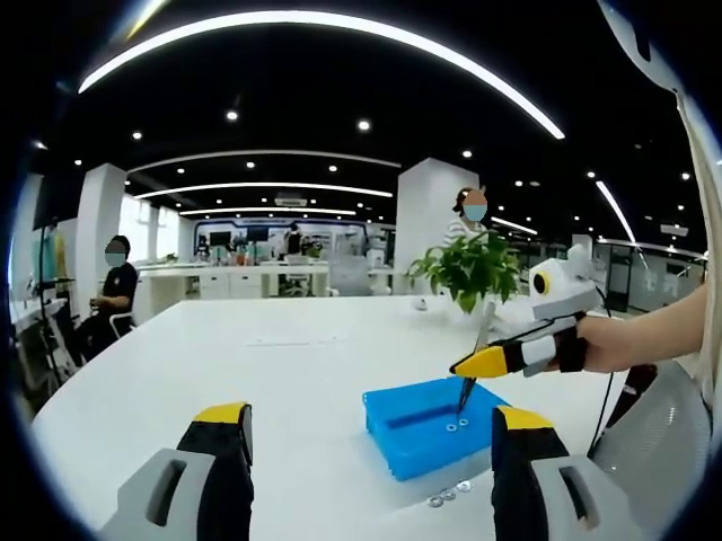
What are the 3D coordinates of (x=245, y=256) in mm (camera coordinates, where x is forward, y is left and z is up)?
(4713, 2861, 845)

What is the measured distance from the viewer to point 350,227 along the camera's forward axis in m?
5.141

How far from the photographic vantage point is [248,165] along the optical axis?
134.82 inches

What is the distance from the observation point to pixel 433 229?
3.070m

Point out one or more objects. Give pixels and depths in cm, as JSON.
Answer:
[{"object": "potted plant", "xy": [468, 272], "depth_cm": 66.0}, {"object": "container", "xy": [434, 423], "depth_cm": 29.2}]

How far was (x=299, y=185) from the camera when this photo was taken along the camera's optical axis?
451.6 cm

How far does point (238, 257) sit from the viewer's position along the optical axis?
15.376 feet

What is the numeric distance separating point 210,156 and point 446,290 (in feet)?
13.720

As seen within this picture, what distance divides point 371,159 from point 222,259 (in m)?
3.817

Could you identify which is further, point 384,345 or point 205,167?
point 205,167

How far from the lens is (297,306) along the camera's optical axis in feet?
3.152

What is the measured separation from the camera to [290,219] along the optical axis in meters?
4.951

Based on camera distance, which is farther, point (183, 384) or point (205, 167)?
point (205, 167)

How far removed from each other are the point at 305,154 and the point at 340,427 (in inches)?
164.54

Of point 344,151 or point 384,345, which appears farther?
point 344,151

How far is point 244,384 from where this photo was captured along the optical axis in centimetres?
35.2

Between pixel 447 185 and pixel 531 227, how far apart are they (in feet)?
9.477

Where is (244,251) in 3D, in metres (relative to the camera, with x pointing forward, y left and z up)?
(4.744, 2.919, 0.956)
